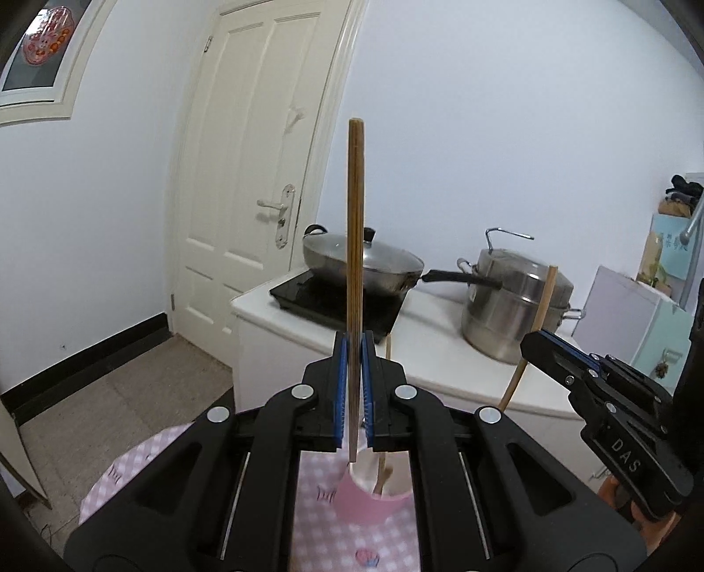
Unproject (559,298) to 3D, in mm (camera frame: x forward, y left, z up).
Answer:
(495, -474, -61)

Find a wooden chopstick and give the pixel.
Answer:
(355, 229)

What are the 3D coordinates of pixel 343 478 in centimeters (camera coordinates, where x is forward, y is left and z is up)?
(23.3, 1.2, -22.5)

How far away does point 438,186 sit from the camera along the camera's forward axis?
0.83m

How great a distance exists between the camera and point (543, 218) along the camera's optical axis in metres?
0.74

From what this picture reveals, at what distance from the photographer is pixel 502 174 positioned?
0.76 m

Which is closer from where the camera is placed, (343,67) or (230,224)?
(343,67)

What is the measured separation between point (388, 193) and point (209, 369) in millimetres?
1288

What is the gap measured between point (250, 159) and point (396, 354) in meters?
0.96

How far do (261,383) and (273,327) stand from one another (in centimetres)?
17.5

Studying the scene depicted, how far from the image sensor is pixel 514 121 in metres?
0.69

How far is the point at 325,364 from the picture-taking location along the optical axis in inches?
3.81

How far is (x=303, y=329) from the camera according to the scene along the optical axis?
1.800 ft

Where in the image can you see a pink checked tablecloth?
[132,467]

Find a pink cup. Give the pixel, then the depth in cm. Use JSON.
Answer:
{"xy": [374, 497], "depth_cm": 19.6}

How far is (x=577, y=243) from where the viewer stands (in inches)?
28.23

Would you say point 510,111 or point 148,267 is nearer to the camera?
point 510,111

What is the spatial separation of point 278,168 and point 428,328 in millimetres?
803

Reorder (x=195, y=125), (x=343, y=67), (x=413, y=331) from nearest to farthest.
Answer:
(x=413, y=331), (x=343, y=67), (x=195, y=125)

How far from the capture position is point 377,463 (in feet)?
0.87
